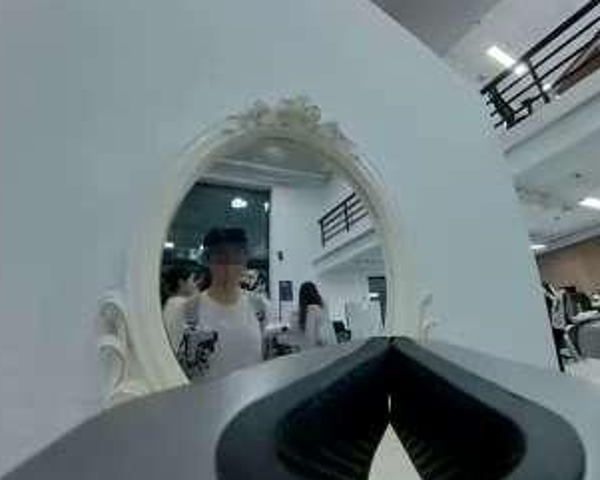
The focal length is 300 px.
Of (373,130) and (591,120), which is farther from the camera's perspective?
(591,120)

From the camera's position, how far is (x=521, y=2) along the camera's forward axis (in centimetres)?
269.3

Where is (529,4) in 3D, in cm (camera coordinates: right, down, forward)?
(316.6, -339.8, 266.5)

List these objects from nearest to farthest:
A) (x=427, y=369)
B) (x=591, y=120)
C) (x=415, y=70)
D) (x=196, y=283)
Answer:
(x=427, y=369) < (x=196, y=283) < (x=415, y=70) < (x=591, y=120)

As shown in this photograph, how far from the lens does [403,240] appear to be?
2.171ft

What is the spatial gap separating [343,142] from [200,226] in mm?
357

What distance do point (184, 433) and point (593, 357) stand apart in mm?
235

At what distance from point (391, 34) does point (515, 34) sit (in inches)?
169.24

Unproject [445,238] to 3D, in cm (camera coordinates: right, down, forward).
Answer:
(38.5, 0.3, 74.4)

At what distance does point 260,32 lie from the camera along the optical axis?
0.709 meters

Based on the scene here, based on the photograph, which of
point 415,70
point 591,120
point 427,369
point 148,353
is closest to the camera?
point 427,369

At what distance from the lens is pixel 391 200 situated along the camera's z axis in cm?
67.7

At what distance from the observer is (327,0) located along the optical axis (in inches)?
35.12

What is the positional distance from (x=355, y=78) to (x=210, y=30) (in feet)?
1.401

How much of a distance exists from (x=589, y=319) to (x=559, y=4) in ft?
17.591

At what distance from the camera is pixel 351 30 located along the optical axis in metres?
0.882

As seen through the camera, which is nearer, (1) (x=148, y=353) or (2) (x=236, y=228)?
(1) (x=148, y=353)

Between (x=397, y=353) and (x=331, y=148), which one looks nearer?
(x=397, y=353)

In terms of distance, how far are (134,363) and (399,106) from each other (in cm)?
91.5

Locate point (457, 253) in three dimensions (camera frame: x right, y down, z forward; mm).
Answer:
(420, 49, 745)

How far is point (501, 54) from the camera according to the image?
3544mm

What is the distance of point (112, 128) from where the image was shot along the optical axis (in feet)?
1.739

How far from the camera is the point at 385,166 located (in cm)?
73.2
